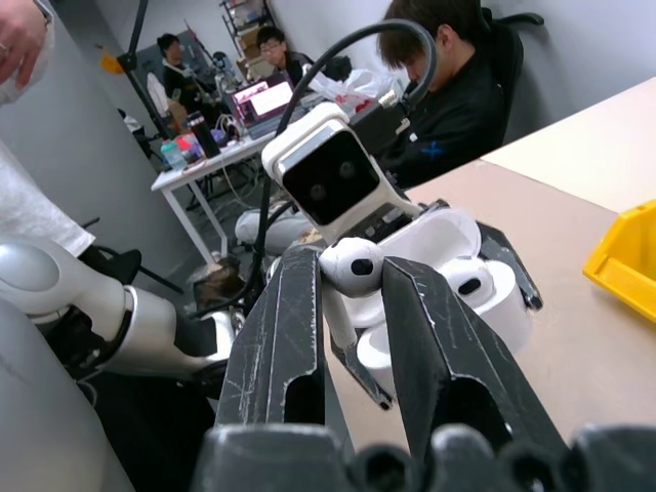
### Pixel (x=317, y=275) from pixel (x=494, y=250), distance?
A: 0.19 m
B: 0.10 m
B: 0.10 m

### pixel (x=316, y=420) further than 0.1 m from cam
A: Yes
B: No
B: No

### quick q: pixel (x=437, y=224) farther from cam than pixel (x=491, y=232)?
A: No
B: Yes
A: No

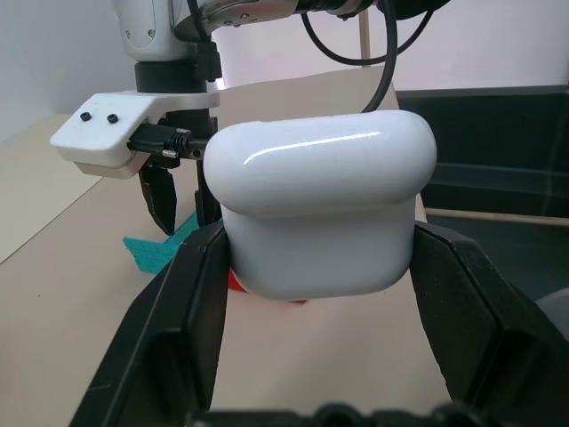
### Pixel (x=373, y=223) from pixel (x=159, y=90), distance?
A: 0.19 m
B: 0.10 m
A: 0.19 m

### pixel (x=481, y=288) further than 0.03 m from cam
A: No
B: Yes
B: Yes

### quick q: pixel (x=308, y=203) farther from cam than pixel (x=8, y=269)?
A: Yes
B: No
B: No

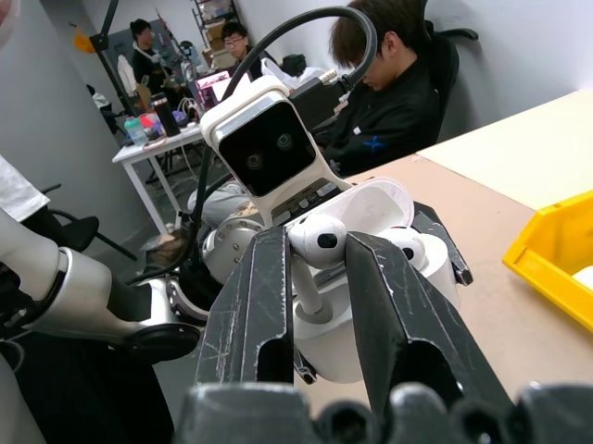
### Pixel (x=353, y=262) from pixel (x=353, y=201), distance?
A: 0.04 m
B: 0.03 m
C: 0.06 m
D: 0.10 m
B: 0.03 m

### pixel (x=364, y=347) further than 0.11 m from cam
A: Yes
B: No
B: No

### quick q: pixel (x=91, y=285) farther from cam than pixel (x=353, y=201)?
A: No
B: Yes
B: Yes

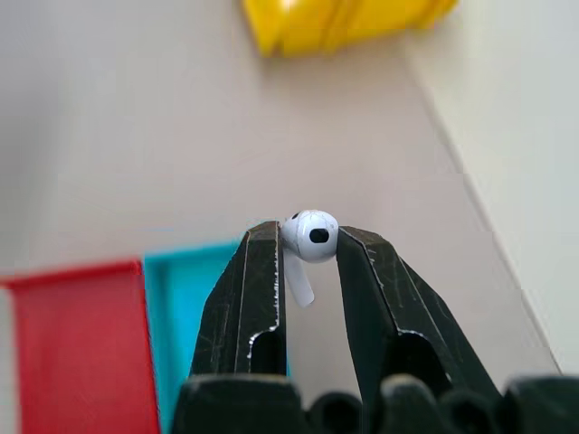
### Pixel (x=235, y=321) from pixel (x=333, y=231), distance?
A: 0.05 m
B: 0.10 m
A: 0.05 m

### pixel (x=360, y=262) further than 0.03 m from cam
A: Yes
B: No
A: Yes

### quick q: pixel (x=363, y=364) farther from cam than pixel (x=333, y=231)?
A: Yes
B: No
B: No

